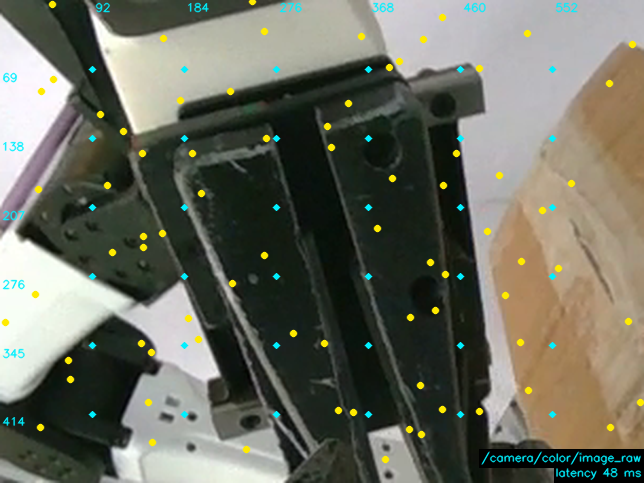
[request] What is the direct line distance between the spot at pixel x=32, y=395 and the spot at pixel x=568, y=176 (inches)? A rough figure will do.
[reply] approximately 12 inches
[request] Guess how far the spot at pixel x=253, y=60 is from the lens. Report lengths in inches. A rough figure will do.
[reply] approximately 8 inches
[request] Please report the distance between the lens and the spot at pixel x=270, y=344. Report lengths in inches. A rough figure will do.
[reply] approximately 8 inches
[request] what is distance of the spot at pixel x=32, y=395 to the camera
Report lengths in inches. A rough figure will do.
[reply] approximately 20 inches
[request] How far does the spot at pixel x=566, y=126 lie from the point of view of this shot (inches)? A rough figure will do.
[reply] approximately 17 inches
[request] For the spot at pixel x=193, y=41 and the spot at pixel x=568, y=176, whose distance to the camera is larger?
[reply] the spot at pixel x=568, y=176
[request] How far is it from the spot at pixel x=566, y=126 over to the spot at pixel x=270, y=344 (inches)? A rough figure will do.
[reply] approximately 11 inches
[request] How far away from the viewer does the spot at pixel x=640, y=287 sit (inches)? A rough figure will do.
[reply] approximately 12 inches
